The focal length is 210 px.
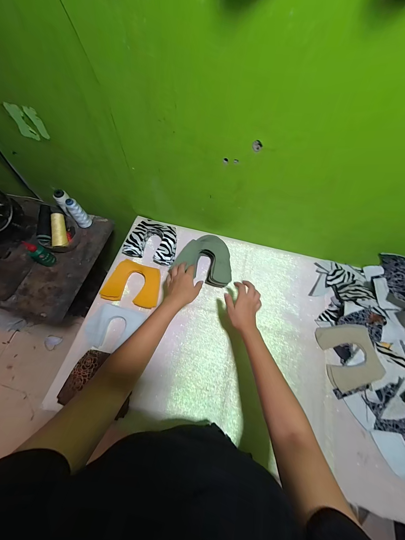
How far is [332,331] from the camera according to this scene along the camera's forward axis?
59.3cm

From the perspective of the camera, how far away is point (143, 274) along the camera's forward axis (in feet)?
2.083

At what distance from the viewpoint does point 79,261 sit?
0.689 m

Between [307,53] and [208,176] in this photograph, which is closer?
[307,53]

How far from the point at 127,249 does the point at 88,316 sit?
22.7 cm

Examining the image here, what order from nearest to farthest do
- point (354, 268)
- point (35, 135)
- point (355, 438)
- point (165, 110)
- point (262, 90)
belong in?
1. point (262, 90)
2. point (165, 110)
3. point (355, 438)
4. point (35, 135)
5. point (354, 268)

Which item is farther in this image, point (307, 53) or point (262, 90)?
point (262, 90)

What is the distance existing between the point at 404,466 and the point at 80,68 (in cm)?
110.1

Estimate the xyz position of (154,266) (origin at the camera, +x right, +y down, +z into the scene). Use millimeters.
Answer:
(-160, -12, 688)

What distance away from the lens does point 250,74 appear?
1.125 ft

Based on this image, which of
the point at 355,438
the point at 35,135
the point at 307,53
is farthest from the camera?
the point at 35,135

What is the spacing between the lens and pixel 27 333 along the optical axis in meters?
1.285

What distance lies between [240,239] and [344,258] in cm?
35.0

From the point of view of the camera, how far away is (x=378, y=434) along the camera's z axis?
1.637 ft

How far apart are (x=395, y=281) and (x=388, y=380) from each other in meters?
0.292

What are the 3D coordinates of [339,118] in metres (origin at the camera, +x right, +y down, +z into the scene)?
(0.237, -0.261, 0.355)

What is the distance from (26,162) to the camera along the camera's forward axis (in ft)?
2.288

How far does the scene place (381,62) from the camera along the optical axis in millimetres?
292

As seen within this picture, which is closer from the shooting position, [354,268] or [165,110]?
[165,110]

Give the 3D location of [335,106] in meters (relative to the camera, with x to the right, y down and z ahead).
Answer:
(0.221, -0.273, 0.343)

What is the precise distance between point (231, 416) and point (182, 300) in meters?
0.321

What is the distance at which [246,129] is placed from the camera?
416mm

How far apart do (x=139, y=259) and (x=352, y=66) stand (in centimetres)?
63.2
